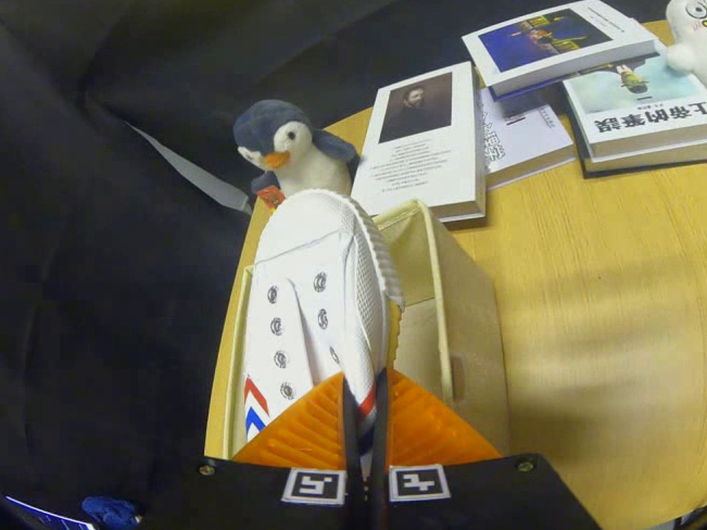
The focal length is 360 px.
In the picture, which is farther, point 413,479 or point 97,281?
point 97,281

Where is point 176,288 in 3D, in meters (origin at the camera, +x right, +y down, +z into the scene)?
(-0.497, 0.084, 0.917)

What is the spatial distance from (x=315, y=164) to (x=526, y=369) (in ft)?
1.283

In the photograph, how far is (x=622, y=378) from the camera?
0.236 meters

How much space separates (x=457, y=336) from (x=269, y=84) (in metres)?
0.767

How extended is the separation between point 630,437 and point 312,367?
29.6cm

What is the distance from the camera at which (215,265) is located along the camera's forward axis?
1.032 metres

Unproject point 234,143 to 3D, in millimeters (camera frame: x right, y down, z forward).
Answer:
(-339, -382, 907)

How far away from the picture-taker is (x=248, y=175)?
3.429 ft

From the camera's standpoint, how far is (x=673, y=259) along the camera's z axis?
0.787 feet

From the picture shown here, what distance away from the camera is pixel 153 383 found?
31.17 inches

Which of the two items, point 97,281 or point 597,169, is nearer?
point 597,169

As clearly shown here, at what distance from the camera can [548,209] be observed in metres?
0.354

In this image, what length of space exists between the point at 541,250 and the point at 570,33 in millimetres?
332

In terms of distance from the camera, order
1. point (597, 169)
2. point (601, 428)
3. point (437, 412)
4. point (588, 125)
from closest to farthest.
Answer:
point (437, 412) → point (601, 428) → point (588, 125) → point (597, 169)

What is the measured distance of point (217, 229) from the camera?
1055 millimetres

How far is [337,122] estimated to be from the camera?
75.5cm

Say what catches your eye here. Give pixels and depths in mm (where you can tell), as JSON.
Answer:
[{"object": "beige storage box", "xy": [464, 319], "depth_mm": 228}, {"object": "white canvas shoe", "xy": [306, 298]}, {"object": "wooden table", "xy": [636, 308], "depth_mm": 253}, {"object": "penguin plush", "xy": [290, 146], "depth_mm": 427}]
